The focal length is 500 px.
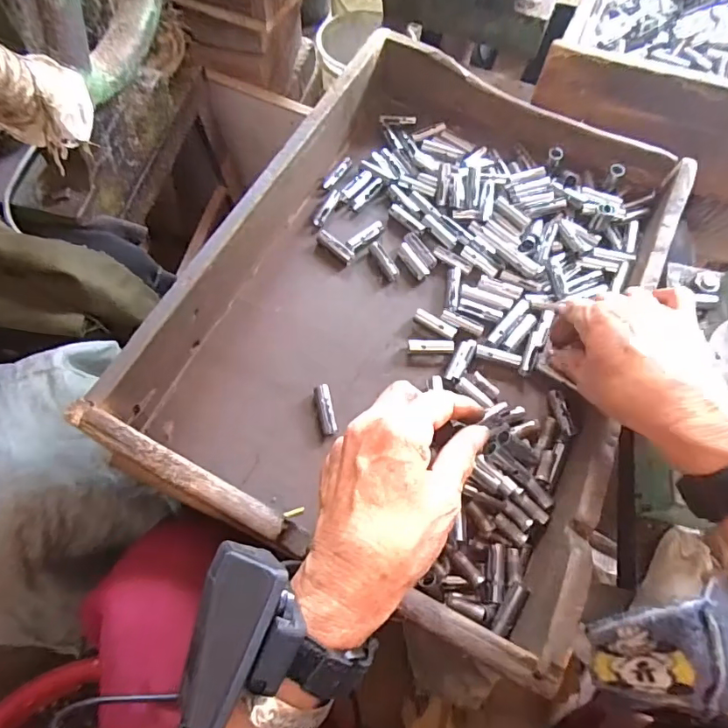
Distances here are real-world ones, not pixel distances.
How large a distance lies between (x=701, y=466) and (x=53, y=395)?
1.402 feet

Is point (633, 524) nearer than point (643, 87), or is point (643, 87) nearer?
point (633, 524)

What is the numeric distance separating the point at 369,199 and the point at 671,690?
17.90 inches

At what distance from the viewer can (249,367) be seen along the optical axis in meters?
0.397

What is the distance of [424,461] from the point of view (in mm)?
258

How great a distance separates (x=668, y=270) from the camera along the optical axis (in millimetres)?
426

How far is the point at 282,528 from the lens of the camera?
0.286 m

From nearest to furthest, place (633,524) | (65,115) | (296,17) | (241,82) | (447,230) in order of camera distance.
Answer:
(65,115) → (633,524) → (447,230) → (241,82) → (296,17)

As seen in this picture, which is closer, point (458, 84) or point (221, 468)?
point (221, 468)

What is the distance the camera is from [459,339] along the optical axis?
41.0cm

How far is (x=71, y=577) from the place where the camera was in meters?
0.425

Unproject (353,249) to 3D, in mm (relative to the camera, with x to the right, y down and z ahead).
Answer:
(-10, -101, 440)

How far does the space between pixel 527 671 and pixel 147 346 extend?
11.66 inches

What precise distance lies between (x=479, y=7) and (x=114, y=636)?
77.2cm

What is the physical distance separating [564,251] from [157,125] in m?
0.466

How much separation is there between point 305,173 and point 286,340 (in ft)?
0.511

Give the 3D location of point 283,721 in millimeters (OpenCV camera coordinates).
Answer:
(-36, 162, 224)

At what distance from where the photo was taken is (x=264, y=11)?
614mm

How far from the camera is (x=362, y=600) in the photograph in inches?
8.94

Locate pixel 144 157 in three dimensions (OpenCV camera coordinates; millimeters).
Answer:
(-246, -231, 556)

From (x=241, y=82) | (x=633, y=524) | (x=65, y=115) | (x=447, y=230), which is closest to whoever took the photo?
(x=65, y=115)

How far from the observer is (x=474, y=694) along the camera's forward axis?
24.19 inches

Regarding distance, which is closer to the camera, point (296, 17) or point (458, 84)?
point (458, 84)
